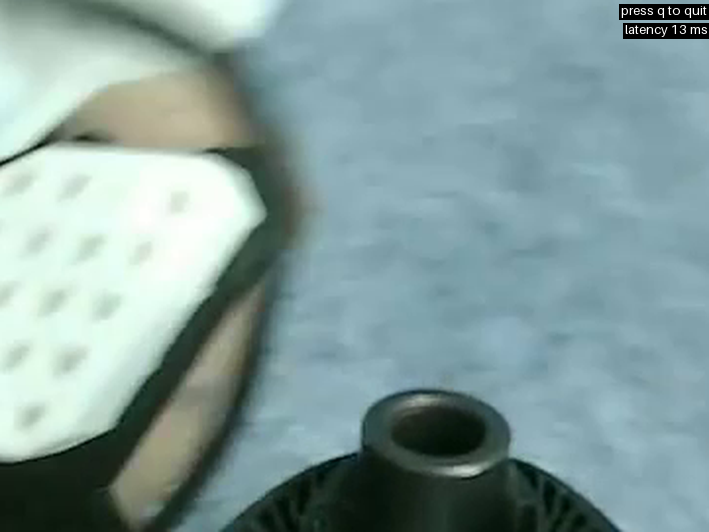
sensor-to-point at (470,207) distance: 0.153 m
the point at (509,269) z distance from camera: 0.151 m
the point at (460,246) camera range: 0.153 m
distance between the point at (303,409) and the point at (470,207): 0.046 m
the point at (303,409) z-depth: 0.157 m
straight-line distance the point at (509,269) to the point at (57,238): 0.073 m
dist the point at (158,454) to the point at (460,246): 0.066 m
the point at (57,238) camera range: 0.149 m
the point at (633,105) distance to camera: 0.148 m
